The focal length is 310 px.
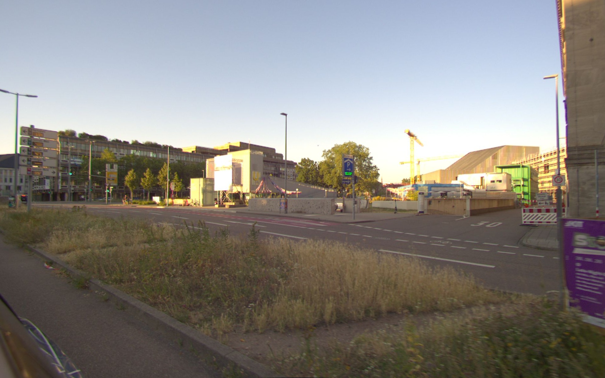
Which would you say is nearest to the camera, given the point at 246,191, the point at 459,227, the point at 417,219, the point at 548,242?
the point at 548,242

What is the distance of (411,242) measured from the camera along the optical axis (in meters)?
11.3

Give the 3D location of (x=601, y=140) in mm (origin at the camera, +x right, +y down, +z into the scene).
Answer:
(10706, -1635, 11092)

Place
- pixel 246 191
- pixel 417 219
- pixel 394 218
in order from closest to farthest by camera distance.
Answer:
pixel 417 219, pixel 394 218, pixel 246 191

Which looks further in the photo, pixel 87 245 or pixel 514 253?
pixel 514 253

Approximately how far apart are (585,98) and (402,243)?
332 inches

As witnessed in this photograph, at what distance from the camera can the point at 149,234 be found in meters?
9.88

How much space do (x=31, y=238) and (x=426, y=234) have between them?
14.2 meters

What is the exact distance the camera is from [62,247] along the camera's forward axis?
7.43 metres

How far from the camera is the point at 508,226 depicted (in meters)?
17.6

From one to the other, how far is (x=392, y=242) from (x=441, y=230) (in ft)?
19.6

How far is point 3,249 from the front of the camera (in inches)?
324

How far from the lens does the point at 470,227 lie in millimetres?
17079

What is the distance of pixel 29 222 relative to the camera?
9730mm

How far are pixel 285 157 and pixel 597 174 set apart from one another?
20.6 metres

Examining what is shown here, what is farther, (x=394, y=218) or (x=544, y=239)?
(x=394, y=218)

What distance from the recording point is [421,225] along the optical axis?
1863 cm

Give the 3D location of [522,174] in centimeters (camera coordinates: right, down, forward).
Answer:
(4766, -268, 6673)

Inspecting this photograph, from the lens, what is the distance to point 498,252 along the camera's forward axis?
945 centimetres

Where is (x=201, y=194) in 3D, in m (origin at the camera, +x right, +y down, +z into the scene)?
(-14.27, 1.01, 46.60)

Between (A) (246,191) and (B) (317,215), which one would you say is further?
(A) (246,191)

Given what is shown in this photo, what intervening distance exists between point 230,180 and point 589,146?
36100 mm

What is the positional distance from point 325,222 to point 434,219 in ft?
29.1
